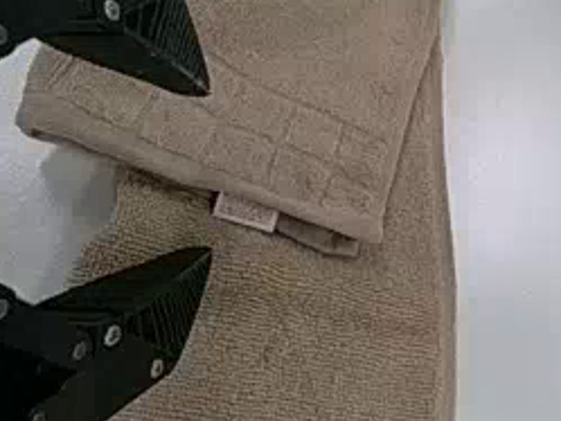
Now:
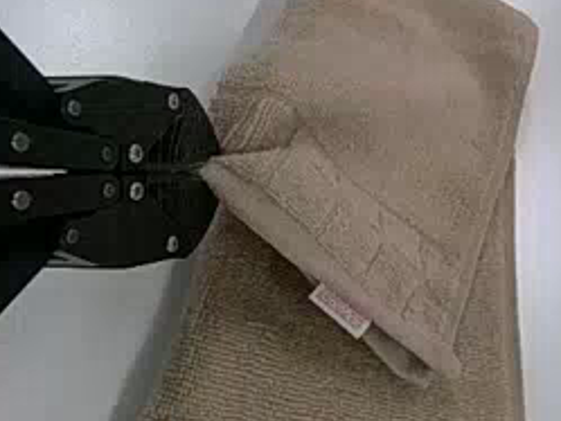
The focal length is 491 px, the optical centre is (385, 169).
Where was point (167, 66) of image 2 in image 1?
out of view
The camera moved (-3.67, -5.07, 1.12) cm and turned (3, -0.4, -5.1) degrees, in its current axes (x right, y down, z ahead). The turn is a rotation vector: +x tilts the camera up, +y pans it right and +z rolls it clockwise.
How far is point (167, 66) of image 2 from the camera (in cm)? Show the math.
In image 1: out of view, so can't triangulate
Estimated depth: about 25.3 cm
